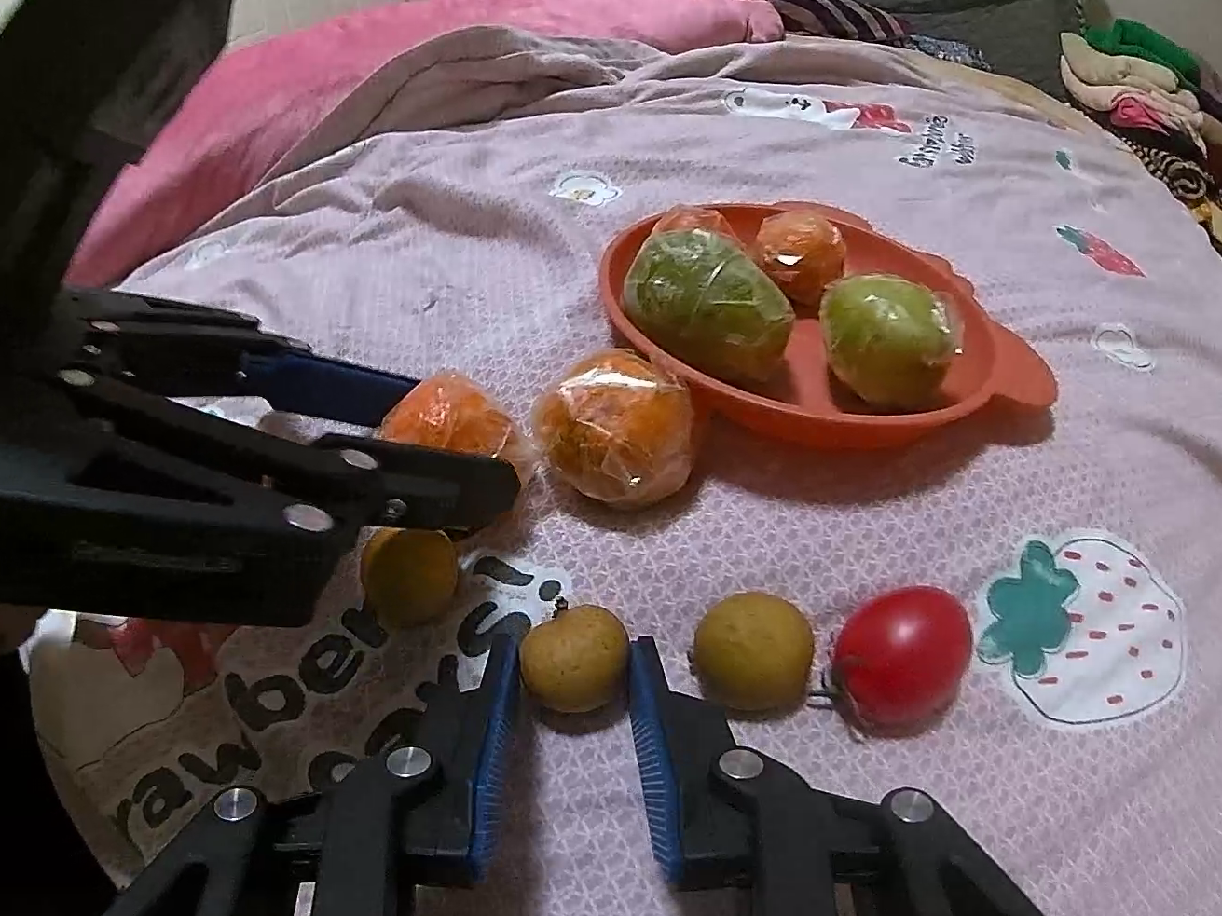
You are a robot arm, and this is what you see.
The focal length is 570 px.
Find the true width of the small brown fruit. Answer in millimetres. Answer: 22mm
Tell me which of the red tomato and the pink quilt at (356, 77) is more distant from the lens. Answer: the pink quilt
Q: distance between the small brown fruit at (575, 657) and the pink quilt? Answer in millimetres. Answer: 472mm
